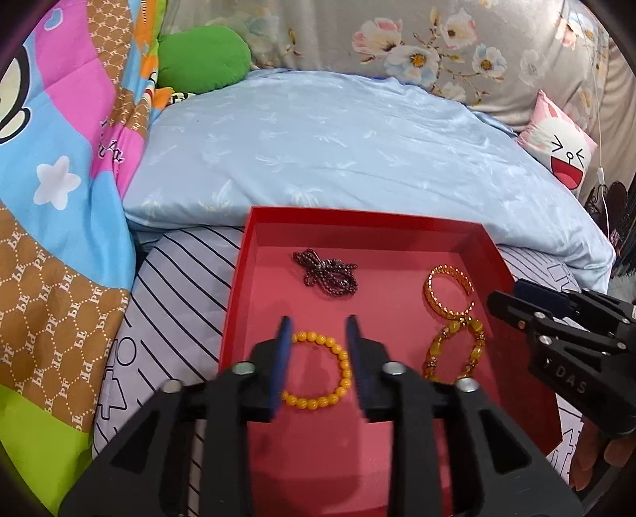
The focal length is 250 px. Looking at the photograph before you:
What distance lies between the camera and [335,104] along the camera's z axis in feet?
1.573

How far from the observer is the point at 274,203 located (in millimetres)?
226

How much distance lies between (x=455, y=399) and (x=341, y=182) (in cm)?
23.6

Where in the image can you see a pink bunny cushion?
(561, 147)

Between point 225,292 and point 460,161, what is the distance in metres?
0.429

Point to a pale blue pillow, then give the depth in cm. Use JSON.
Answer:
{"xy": [338, 151], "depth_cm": 31.2}

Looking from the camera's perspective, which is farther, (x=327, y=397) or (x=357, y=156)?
(x=357, y=156)

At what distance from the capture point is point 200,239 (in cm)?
23.6

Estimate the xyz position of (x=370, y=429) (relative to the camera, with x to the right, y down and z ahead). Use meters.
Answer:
(0.037, 0.120, 0.138)

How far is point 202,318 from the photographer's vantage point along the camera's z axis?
0.183 m

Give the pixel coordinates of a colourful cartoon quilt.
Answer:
(60, 179)

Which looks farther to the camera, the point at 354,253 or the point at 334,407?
the point at 354,253

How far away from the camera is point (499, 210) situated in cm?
27.8

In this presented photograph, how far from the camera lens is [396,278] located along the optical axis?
227mm

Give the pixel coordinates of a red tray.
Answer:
(254, 239)

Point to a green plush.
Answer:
(203, 60)

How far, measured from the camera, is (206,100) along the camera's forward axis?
478 mm

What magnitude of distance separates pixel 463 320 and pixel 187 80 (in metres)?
0.816

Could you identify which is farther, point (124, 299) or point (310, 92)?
point (310, 92)

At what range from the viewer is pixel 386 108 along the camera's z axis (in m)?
0.527

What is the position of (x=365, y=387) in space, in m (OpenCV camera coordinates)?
(0.016, 0.043, 0.072)

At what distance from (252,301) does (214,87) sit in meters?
0.703
